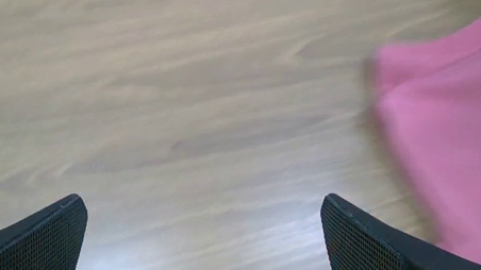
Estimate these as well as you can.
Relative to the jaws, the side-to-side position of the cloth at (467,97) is 0.258 metres to the right.
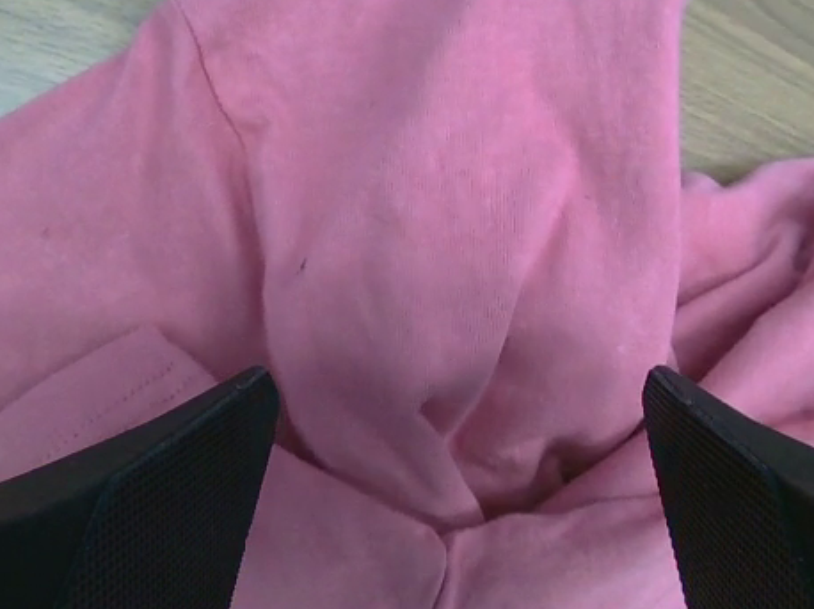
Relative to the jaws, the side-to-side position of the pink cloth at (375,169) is 0.019 metres to the left.
